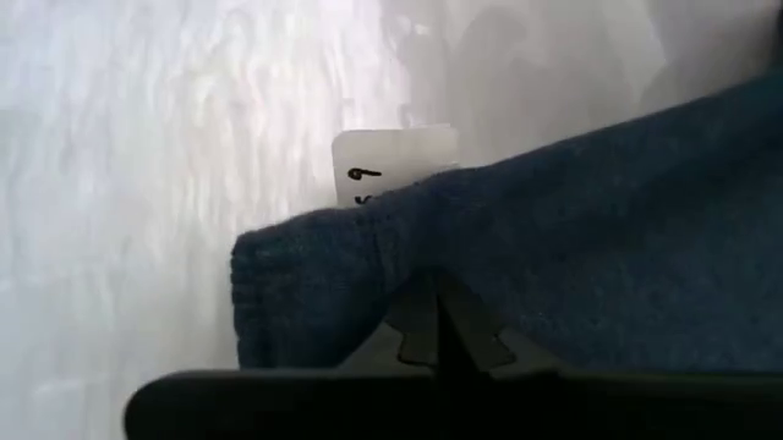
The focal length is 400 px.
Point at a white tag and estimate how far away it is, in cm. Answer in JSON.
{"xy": [384, 158], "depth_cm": 13.9}
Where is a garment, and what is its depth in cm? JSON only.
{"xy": [607, 236], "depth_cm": 12.3}
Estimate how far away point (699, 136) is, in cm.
13.3
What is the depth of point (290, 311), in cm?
10.1
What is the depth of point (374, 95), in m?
0.145
